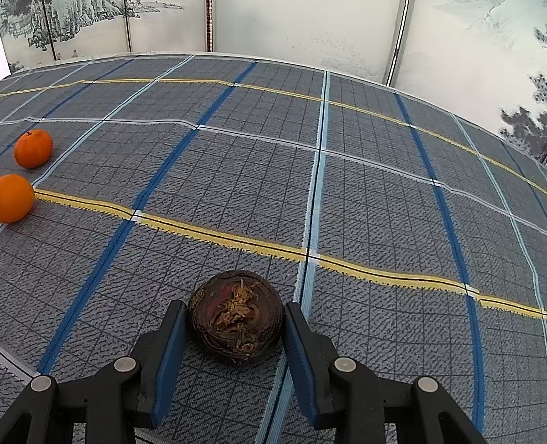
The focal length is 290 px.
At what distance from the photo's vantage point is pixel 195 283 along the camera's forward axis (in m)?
0.132

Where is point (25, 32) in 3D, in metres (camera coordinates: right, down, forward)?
(-1.206, -1.021, 0.803)

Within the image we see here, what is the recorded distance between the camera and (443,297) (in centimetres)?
14.3

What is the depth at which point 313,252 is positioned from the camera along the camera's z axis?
0.154m

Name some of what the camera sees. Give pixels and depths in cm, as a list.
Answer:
- grey plaid cloth [376,200]: 19.1 cm
- dark brown fruit [236,316]: 9.8 cm

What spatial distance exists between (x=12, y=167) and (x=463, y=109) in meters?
0.876

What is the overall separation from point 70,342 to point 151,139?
0.166 metres

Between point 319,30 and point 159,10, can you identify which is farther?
point 159,10

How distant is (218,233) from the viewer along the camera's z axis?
15.5 cm

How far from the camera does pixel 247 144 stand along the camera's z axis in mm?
217

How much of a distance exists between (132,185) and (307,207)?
0.114 m

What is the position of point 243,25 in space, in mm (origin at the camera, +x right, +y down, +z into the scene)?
(-58, -519, 628)

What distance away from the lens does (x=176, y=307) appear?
104mm

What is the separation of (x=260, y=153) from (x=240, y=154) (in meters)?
0.015

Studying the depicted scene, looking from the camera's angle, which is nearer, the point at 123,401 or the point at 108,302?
the point at 123,401

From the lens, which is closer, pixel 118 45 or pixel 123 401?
pixel 123 401

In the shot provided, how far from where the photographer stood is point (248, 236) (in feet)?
0.510

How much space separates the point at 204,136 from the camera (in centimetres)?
22.0
